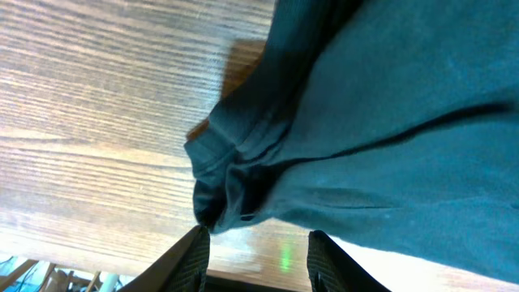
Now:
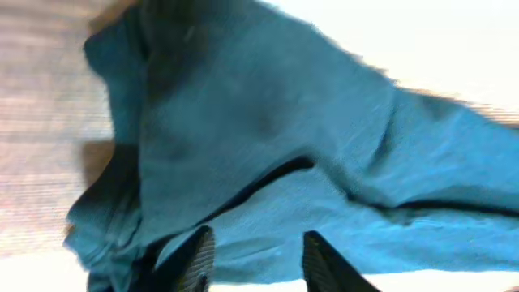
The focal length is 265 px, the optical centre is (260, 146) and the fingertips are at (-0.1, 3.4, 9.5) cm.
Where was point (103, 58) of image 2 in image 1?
out of view
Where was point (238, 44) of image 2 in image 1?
out of view
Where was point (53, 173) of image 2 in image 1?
[194, 71]
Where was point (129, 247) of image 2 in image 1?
[256, 162]
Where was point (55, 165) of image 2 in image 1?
[199, 61]
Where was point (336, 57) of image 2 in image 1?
out of view
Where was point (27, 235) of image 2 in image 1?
[155, 130]
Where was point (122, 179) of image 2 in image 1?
[273, 88]
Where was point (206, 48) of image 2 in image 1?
out of view
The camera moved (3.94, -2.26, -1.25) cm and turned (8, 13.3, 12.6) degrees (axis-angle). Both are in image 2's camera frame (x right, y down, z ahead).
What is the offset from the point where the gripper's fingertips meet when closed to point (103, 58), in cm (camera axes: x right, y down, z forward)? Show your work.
In image 1: out of view, so can't triangulate
Estimated depth ≈ 10.4 cm
Right of the camera = (x - centre x) * depth / focal length = (103 - 260) * 10.4 / 265 = -6.2 cm
Down from the camera = (y - centre y) * depth / focal length = (58 - 146) * 10.4 / 265 = -3.5 cm
Offset = (right, down, depth) - fingertips = (-6.2, -3.5, 10.4) - (-0.1, 3.4, 9.5) = (-6.1, -6.9, 0.9) cm
Would closing now pinch that exact spot? no
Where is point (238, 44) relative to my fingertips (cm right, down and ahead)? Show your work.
In image 1: out of view, so can't triangulate
Estimated depth ≈ 10.1 cm
Right of the camera = (x - centre x) * depth / focal length = (238 - 260) * 10.1 / 265 = -0.8 cm
Down from the camera = (y - centre y) * depth / focal length = (44 - 146) * 10.1 / 265 = -3.9 cm
Offset = (right, down, depth) - fingertips = (-0.8, -3.9, 10.1) - (-0.1, 3.4, 9.5) = (-0.7, -7.3, 0.6) cm
Would closing now pinch that exact spot? no
